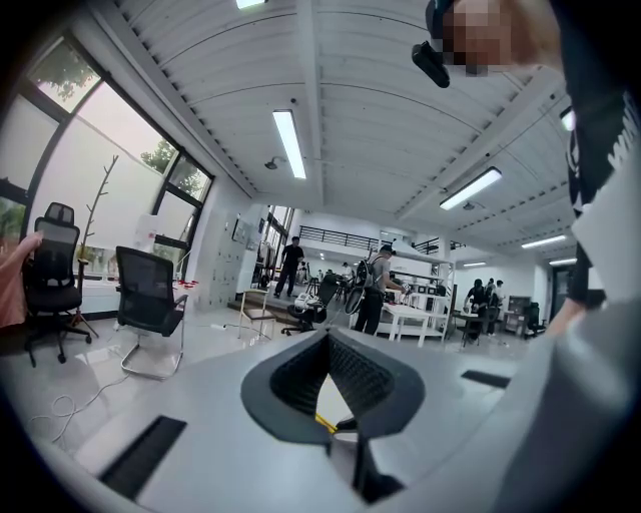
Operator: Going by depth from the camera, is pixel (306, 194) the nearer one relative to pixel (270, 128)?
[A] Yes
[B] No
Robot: B
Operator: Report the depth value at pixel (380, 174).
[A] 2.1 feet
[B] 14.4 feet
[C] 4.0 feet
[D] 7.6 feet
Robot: D
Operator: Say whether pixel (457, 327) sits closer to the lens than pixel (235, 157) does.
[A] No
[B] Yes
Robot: A
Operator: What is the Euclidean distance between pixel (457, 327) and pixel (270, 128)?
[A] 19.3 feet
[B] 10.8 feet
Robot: A
